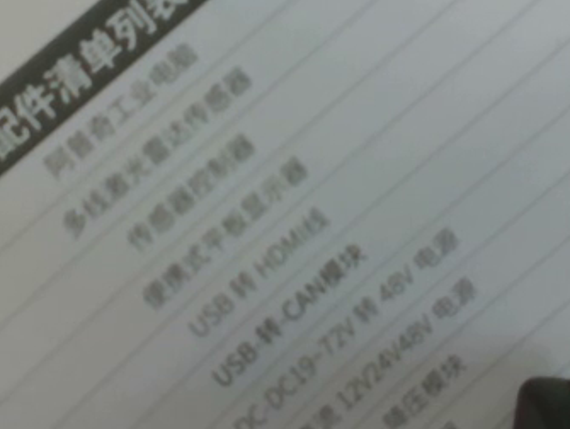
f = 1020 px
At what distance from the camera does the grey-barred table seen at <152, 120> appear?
approximately 11.6 cm
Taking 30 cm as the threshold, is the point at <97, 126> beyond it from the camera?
no
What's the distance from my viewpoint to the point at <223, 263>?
approximately 11.8 cm
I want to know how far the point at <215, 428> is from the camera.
approximately 11.7 cm
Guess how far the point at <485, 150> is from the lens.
approximately 12.7 cm
